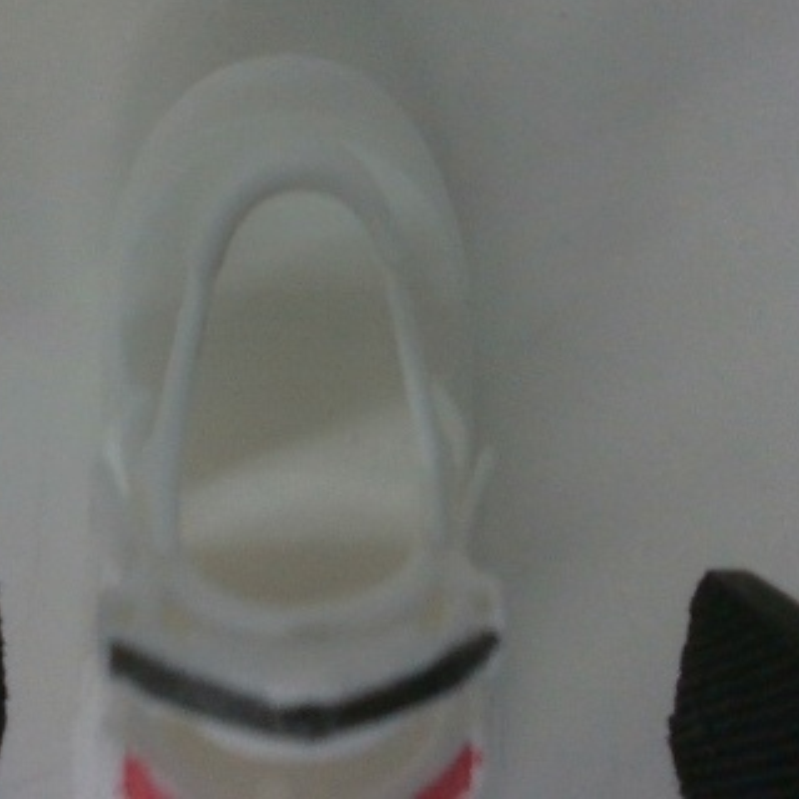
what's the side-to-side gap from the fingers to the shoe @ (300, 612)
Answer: Left 3 millimetres
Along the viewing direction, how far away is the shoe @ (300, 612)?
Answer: 130 millimetres
